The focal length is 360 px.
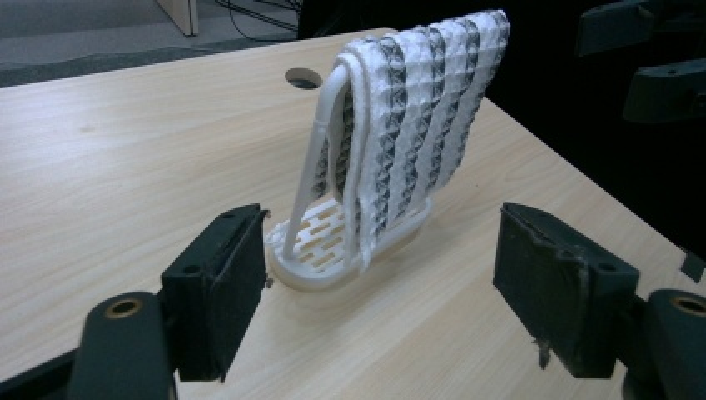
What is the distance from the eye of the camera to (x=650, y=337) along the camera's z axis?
5.4cm

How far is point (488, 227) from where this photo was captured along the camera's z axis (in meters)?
0.386

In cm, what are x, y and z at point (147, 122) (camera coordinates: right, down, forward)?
(-20.7, -7.8, 36.1)

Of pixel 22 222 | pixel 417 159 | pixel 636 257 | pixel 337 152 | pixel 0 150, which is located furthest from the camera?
pixel 636 257

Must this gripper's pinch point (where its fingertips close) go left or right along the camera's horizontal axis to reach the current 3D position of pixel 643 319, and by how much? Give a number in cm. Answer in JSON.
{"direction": "right", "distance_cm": 3.6}

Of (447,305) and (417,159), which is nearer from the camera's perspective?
(417,159)

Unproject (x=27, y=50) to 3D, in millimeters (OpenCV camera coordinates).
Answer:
(-1133, -520, 1251)

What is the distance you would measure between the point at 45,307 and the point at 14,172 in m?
0.131

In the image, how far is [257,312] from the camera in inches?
10.66

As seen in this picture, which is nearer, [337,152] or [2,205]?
[337,152]

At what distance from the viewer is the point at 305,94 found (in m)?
0.454

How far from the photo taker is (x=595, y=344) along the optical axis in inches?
2.45

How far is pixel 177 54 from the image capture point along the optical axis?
1445mm

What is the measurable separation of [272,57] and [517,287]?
1.593 feet

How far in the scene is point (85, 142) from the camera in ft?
1.079

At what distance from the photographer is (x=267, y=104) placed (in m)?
0.424

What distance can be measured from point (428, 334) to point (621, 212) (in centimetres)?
34.0

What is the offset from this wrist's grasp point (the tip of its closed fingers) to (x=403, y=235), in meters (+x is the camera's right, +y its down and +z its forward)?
(0.037, 0.025, 0.220)

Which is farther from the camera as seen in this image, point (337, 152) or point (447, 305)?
point (447, 305)

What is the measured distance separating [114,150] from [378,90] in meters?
0.287

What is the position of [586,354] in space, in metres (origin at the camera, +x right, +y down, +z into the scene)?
(0.041, 0.027, 0.063)

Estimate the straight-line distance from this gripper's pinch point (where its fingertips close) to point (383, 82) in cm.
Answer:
7.8

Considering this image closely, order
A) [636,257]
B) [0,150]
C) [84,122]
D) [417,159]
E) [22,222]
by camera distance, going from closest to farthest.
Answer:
[417,159] < [22,222] < [0,150] < [84,122] < [636,257]

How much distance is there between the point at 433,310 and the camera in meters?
0.308

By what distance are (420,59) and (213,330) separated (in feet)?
0.511

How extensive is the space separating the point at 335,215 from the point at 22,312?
228mm

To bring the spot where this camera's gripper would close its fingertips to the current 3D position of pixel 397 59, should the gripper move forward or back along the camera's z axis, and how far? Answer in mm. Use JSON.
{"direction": "forward", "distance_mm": 51}
